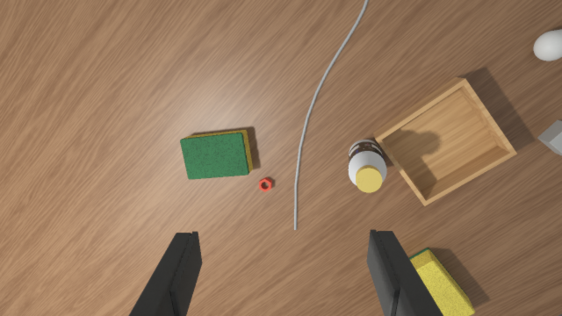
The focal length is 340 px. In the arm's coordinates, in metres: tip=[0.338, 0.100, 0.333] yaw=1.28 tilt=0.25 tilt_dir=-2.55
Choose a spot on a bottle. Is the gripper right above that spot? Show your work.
Bottle: at (366, 166)
Spot straight below the gripper: (331, 116)
Gap right in the image ≈ 0.047 m
Gap up in the image ≈ -0.040 m
Image right, in the arm's axes = (cos(yaw), sin(yaw)) = (cos(1.28), sin(1.28)) = (0.287, 0.958)
Image up, in the arm's axes = (-sin(yaw), cos(yaw)) = (-0.958, 0.287)
Move = gap right · image right + gap up · image up = 0.047 · (0.287, 0.958) + (-0.040) · (-0.958, 0.287) = (0.052, 0.034) m
New position = tip + move = (0.338, 0.100) + (0.052, 0.034) = (0.390, 0.134) m
Length of the move = √(0.052² + 0.034²) = 0.062 m
Lined up (within 0.02 m)? 0.062 ≥ 0.02, so no
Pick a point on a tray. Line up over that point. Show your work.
Tray: at (443, 140)
Spot straight below the gripper: (331, 116)
Gap right in the image ≈ 0.156 m
Gap up in the image ≈ -0.030 m
Image right, in the arm's axes = (cos(yaw), sin(yaw)) = (cos(1.28), sin(1.28)) = (0.287, 0.958)
Image up, in the arm's axes = (-sin(yaw), cos(yaw)) = (-0.958, 0.287)
Move = gap right · image right + gap up · image up = 0.156 · (0.287, 0.958) + (-0.030) · (-0.958, 0.287) = (0.074, 0.141) m
New position = tip + move = (0.338, 0.100) + (0.074, 0.141) = (0.412, 0.241) m
Length of the move = √(0.074² + 0.141²) = 0.159 m
Lined up already (within 0.02 m)? 0.159 ≥ 0.02, so no
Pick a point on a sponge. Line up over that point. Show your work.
Sponge: at (217, 154)
Spot straight below the gripper: (331, 116)
Gap right in the image ≈ -0.171 m
Gap up in the image ≈ -0.056 m
Image right, in the arm's axes = (cos(yaw), sin(yaw)) = (cos(1.28), sin(1.28)) = (0.287, 0.958)
Image up, in the arm's axes = (-sin(yaw), cos(yaw)) = (-0.958, 0.287)
Move = gap right · image right + gap up · image up = -0.171 · (0.287, 0.958) + (-0.056) · (-0.958, 0.287) = (0.005, -0.180) m
New position = tip + move = (0.338, 0.100) + (0.005, -0.180) = (0.343, -0.080) m
Length of the move = √(0.005² + (-0.180)²) = 0.180 m
Lined up already (within 0.02 m)? 0.180 ≥ 0.02, so no
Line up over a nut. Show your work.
Nut: at (265, 188)
Spot straight below the gripper: (331, 116)
Gap right in the image ≈ -0.101 m
Gap up in the image ≈ -0.115 m
Image right, in the arm's axes = (cos(yaw), sin(yaw)) = (cos(1.28), sin(1.28)) = (0.287, 0.958)
Image up, in the arm's axes = (-sin(yaw), cos(yaw)) = (-0.958, 0.287)
Move = gap right · image right + gap up · image up = -0.101 · (0.287, 0.958) + (-0.115) · (-0.958, 0.287) = (0.081, -0.130) m
New position = tip + move = (0.338, 0.100) + (0.081, -0.130) = (0.419, -0.030) m
Length of the move = √(0.081² + (-0.130)²) = 0.153 m
Lined up already (within 0.02 m)? 0.153 ≥ 0.02, so no
